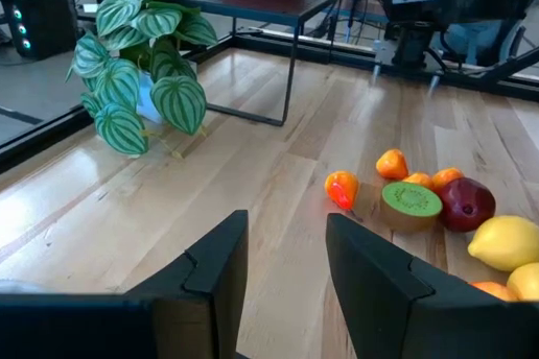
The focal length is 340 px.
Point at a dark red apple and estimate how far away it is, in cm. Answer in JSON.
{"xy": [468, 200], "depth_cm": 28.5}
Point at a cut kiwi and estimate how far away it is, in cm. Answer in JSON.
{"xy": [409, 202], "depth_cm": 28.7}
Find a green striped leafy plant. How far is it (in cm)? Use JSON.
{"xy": [145, 25], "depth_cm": 35.4}
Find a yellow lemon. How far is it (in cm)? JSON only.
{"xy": [508, 244], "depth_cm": 25.4}
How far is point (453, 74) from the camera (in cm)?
64.2
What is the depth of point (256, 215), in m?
0.307
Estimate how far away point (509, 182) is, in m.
0.385
